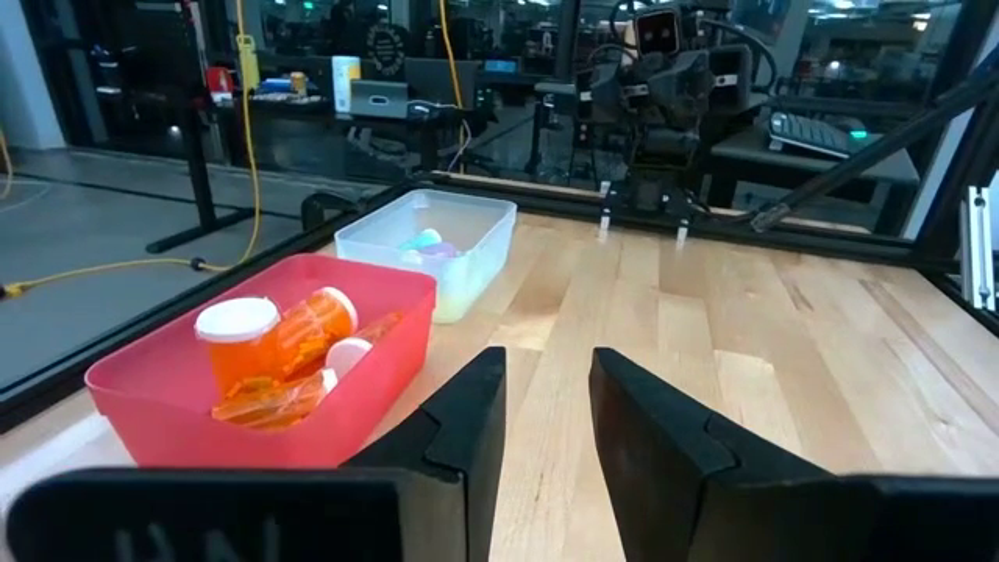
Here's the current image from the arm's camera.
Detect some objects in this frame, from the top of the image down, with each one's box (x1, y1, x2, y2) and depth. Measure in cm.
- black monitor: [114, 0, 204, 103]; 229.2 cm
- yellow bottle: [237, 34, 261, 89]; 262.7 cm
- black monitor: [404, 58, 481, 109]; 256.5 cm
- gray box: [351, 80, 409, 119]; 226.3 cm
- black keyboard: [770, 112, 859, 158]; 108.6 cm
- clear plastic bin: [336, 190, 517, 323]; 61.0 cm
- red plastic bin: [86, 254, 436, 468]; 29.9 cm
- orange pill bottle: [273, 287, 357, 381]; 37.1 cm
- orange pill bottle: [195, 298, 281, 397]; 30.8 cm
- orange pill bottle: [325, 312, 403, 376]; 33.8 cm
- orange pill bottle: [212, 368, 337, 431]; 29.2 cm

